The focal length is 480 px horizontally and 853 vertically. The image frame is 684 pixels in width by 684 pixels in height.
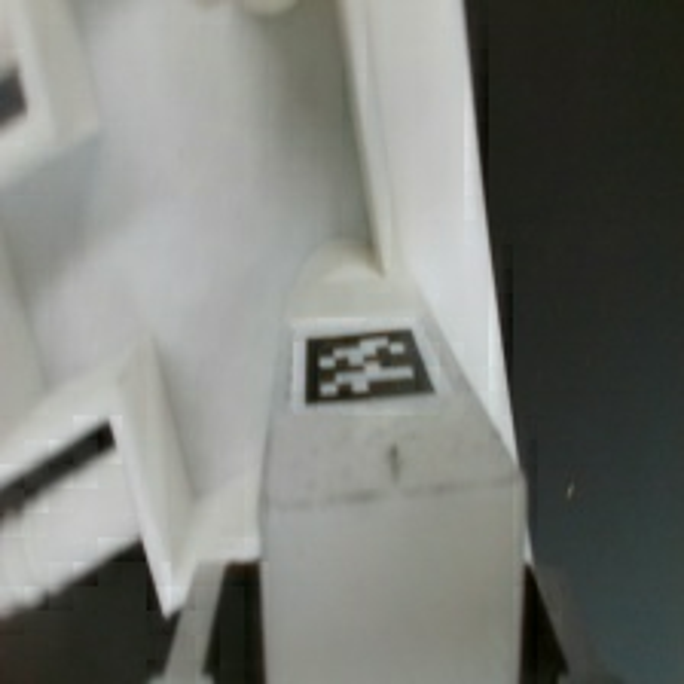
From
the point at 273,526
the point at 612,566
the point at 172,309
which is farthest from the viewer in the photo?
the point at 612,566

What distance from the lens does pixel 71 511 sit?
127 millimetres

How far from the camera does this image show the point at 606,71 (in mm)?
137

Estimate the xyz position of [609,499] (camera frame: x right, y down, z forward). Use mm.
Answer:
(86, 30, 158)

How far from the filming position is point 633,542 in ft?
0.528

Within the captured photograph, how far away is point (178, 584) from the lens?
12.2cm

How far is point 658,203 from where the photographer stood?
0.473 ft

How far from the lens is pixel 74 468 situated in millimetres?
132

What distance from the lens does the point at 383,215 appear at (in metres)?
0.111

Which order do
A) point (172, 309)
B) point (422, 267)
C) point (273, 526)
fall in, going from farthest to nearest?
point (172, 309), point (422, 267), point (273, 526)

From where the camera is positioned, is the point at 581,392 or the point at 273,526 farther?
the point at 581,392

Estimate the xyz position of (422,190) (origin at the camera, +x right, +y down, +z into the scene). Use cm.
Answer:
(1.7, -1.9, 11.0)

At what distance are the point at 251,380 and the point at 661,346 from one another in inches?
4.99

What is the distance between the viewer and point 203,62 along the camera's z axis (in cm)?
12.8

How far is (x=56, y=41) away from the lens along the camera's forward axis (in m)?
0.111

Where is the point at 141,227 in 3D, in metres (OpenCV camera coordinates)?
(-0.056, -0.017, 0.133)

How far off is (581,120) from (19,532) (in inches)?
6.57

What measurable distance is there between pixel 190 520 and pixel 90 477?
0.027 meters

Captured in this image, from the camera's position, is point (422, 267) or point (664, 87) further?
point (664, 87)

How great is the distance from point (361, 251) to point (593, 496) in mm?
92

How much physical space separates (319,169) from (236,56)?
2.7cm

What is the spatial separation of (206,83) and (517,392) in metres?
0.105

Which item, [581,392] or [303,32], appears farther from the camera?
[581,392]
